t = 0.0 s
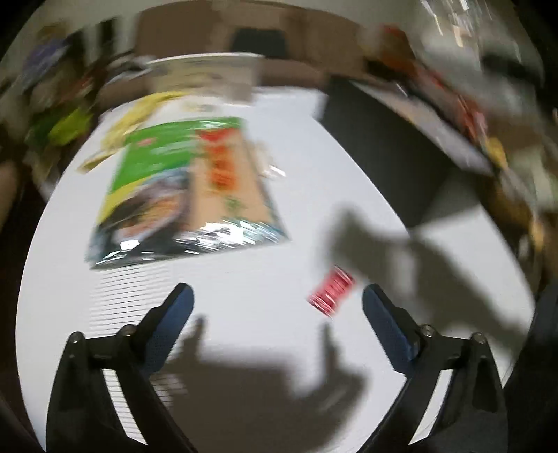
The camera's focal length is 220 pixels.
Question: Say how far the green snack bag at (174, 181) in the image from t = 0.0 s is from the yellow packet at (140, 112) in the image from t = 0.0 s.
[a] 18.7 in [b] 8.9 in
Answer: [b] 8.9 in

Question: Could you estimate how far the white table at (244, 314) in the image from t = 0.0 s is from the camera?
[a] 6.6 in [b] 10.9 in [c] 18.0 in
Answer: [a] 6.6 in

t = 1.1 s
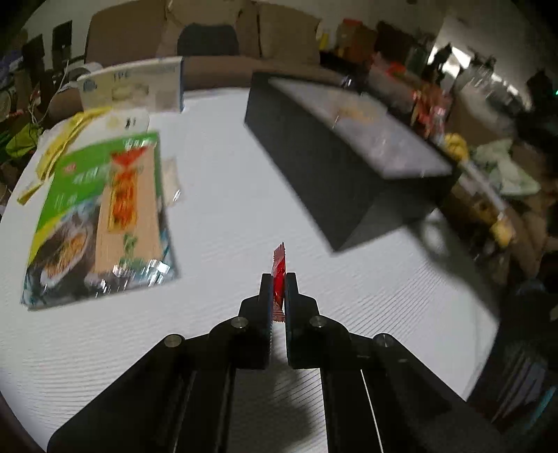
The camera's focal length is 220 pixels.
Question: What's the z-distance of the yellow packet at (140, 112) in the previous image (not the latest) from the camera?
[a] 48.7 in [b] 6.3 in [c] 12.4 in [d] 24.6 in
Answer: [c] 12.4 in

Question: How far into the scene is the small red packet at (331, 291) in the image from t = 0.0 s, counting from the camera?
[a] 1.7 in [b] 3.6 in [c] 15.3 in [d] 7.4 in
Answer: [d] 7.4 in

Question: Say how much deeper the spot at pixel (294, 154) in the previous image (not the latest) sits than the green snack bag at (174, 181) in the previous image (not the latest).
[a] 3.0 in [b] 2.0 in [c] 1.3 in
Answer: [a] 3.0 in

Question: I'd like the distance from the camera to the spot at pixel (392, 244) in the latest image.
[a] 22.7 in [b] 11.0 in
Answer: [b] 11.0 in

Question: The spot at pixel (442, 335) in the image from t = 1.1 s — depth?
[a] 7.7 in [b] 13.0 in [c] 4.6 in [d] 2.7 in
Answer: [a] 7.7 in

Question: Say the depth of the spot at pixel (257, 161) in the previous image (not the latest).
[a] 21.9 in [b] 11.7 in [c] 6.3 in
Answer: [b] 11.7 in

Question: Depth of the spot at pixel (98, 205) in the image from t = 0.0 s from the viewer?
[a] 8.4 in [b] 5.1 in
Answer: [a] 8.4 in

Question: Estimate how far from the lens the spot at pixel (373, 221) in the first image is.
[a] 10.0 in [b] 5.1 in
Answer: [a] 10.0 in

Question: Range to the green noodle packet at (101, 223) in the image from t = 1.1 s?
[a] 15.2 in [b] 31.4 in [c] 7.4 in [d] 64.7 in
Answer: [c] 7.4 in

